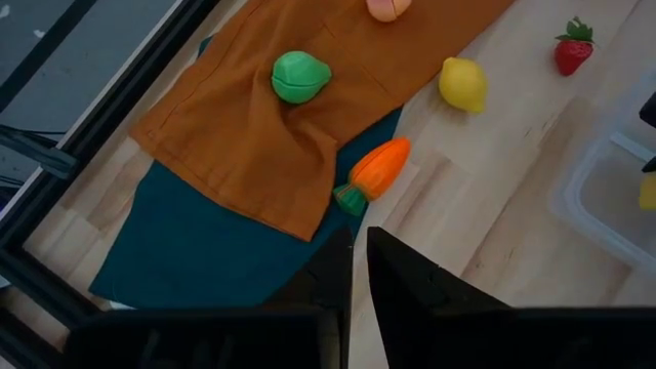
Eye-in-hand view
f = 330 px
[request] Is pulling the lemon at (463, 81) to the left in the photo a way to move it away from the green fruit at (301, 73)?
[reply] no
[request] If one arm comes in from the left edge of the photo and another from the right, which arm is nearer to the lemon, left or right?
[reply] right
